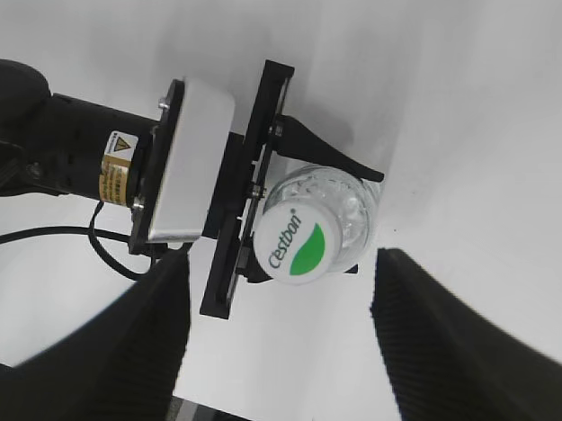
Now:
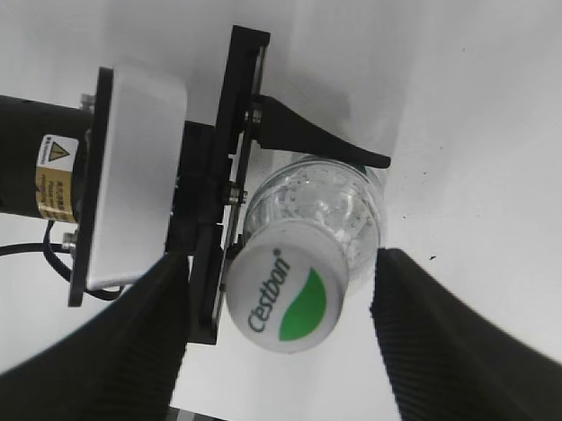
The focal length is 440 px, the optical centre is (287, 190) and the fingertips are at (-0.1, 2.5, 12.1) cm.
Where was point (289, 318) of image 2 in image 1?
[298, 259]
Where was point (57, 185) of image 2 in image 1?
[118, 171]
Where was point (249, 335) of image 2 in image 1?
[268, 271]
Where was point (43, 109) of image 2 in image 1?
[111, 112]
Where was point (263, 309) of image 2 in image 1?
[280, 251]
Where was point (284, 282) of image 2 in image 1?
[296, 232]
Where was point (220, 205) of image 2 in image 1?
[244, 199]
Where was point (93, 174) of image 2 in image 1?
[163, 154]
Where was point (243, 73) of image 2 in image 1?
[270, 97]
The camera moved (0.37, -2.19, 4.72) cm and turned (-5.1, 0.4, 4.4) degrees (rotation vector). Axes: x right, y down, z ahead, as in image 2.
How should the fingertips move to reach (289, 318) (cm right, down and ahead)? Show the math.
In image 1: (298, 259)
Lens distortion: small
Corrected for the turn = (298, 259) rotated by (5.1, -0.4, -4.4) degrees = (299, 218)
Shift in y = 218 - 318 = -100 px
Pixels from centre = 218 - 190 = 28 px
Depth = (focal length * move down - pixels from centre * move ahead) / shift = (440 * (-2.19) - 28 * 4.72) / (-100) = (-963.6 - 132.16) / (-100) = -1095.76 / (-100) = 11.0 cm
Right of the camera = (x - centre x) * depth / focal length = (289 - 287) * 11.0 / 440 = 0.1 cm
Down from the camera = (y - centre y) * depth / focal length = (318 - 190) * 11.0 / 440 = 3.2 cm
Offset = (right, down, depth) - fingertips = (0.1, 3.2, 11.0) - (-0.1, 2.5, 12.1) = (0.2, 0.7, -1.1) cm
Between the fingers? yes
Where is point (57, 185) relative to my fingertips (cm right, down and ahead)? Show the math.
In image 1: (118, 171)
Lens distortion: small
Corrected for the turn = (118, 171) rotated by (5.1, -0.4, -4.4) degrees = (111, 145)
Shift in x = 111 - 57 = 54 px
Pixels from centre = 111 - 287 = -176 px
Depth = (focal length * move right - pixels from centre * move ahead) / shift = (440 * 0.37 - (-176) * 4.72) / 54 = (162.8 - (-830.72)) / 54 = 993.52 / 54 = 18.4 cm
Right of the camera = (x - centre x) * depth / focal length = (57 - 287) * 18.4 / 440 = -9.6 cm
Down from the camera = (y - centre y) * depth / focal length = (185 - 190) * 18.4 / 440 = -0.2 cm
Offset = (right, down, depth) - fingertips = (-9.6, -0.2, 18.4) - (-0.1, 2.5, 12.1) = (-9.5, -2.7, 6.3) cm
Between the fingers? no
